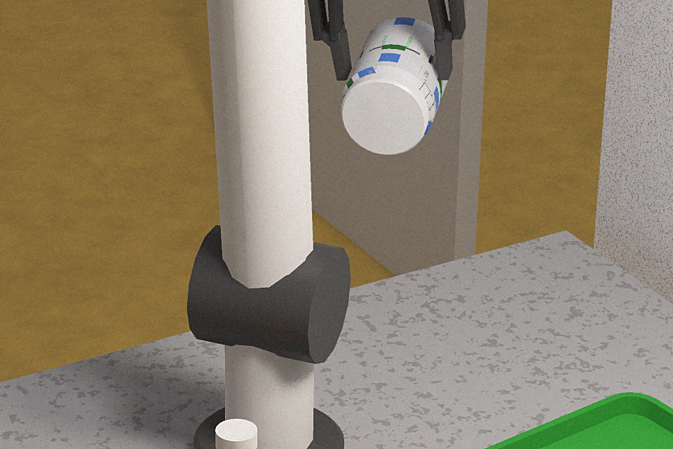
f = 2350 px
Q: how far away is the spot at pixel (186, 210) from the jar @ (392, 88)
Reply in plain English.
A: Measured point to point, the jar @ (392, 88) and the spot at pixel (186, 210) are 8 feet apart.
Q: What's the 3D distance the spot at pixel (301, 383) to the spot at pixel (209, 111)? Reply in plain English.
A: Between the spot at pixel (301, 383) and the spot at pixel (209, 111), the distance is 10 feet.
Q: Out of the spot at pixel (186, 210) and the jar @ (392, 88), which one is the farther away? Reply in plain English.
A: Seen from the camera, of the spot at pixel (186, 210) and the jar @ (392, 88) the further one is the spot at pixel (186, 210).
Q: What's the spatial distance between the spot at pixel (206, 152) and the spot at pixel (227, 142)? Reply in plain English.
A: As the crow flies, the spot at pixel (206, 152) to the spot at pixel (227, 142) is 10 feet.
